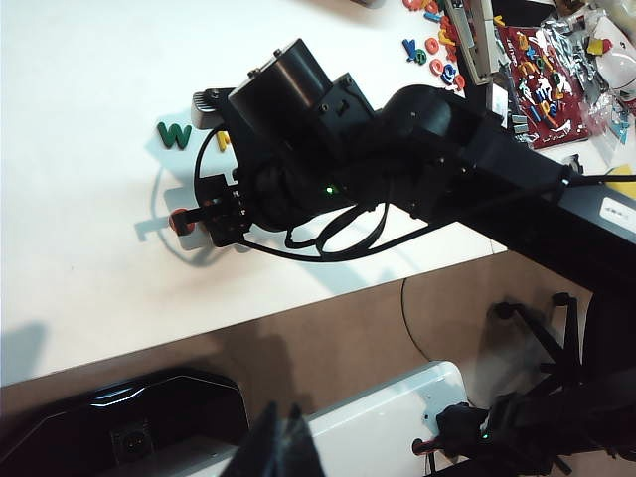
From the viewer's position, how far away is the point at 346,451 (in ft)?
1.684

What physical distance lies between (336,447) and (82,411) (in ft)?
2.248

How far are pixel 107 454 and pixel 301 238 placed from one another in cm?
75.9

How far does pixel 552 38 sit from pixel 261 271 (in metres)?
0.778

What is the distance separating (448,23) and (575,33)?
0.403 metres

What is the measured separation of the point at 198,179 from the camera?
380 millimetres

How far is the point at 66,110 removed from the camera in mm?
406

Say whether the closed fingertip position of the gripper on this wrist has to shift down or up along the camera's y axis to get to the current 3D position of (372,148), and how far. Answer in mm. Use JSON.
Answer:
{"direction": "up", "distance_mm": 89}

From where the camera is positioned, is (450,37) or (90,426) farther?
(90,426)

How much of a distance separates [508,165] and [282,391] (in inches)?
47.30

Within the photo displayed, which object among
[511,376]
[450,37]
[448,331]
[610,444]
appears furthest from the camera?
[511,376]

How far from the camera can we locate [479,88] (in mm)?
746

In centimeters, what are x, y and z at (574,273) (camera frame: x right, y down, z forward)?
(13.6, 1.9, 24.9)

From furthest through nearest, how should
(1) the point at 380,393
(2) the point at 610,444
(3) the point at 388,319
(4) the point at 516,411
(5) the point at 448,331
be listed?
(5) the point at 448,331, (3) the point at 388,319, (1) the point at 380,393, (4) the point at 516,411, (2) the point at 610,444

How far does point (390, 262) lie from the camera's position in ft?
1.914

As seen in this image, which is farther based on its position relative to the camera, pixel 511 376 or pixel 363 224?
pixel 511 376

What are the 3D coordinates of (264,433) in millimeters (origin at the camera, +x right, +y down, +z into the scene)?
(-12, 38, 88)

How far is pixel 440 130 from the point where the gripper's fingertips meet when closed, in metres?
0.193

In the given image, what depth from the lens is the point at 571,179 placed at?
0.242 meters

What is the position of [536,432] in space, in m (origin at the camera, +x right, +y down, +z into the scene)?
(0.202, 0.186, 0.438)

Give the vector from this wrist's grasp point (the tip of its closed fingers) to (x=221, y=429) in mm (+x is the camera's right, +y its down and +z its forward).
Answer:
(-243, 418, 991)

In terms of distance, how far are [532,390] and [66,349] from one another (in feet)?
6.345

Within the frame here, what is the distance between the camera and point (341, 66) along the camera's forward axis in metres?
0.593

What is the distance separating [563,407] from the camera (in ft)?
1.337

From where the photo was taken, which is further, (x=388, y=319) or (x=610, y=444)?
(x=388, y=319)

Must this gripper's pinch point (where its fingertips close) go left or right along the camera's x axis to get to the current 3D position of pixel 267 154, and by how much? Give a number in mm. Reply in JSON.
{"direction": "left", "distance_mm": 39}

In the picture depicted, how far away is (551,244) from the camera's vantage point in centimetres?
24.6
